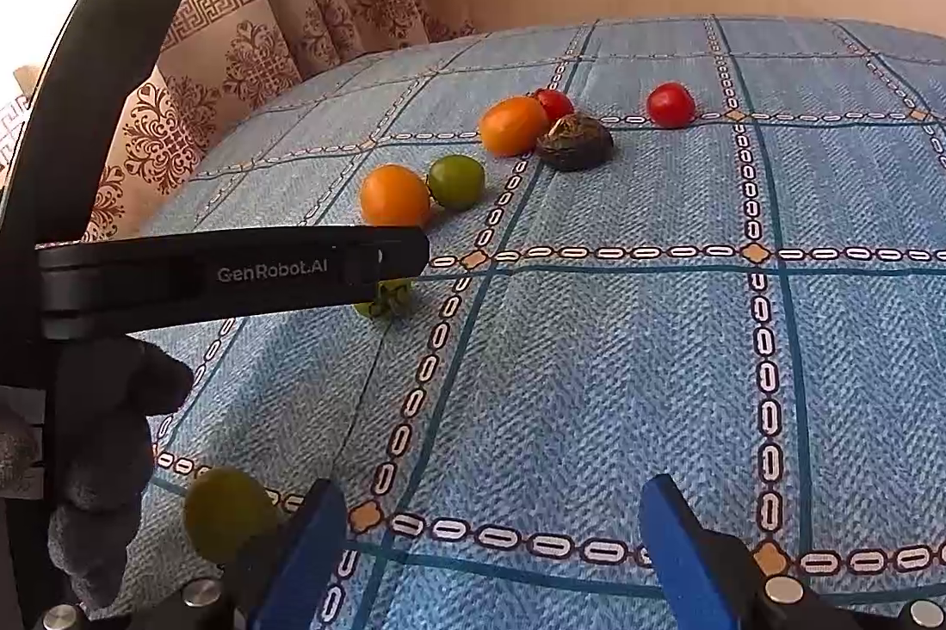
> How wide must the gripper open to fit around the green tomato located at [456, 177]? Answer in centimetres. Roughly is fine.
3 cm
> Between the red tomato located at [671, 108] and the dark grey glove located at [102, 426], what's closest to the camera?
the dark grey glove
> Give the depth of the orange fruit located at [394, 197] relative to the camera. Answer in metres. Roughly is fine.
0.25 m
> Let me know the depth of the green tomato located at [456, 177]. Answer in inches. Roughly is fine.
10 in
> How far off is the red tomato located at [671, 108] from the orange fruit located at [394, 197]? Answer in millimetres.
167 mm
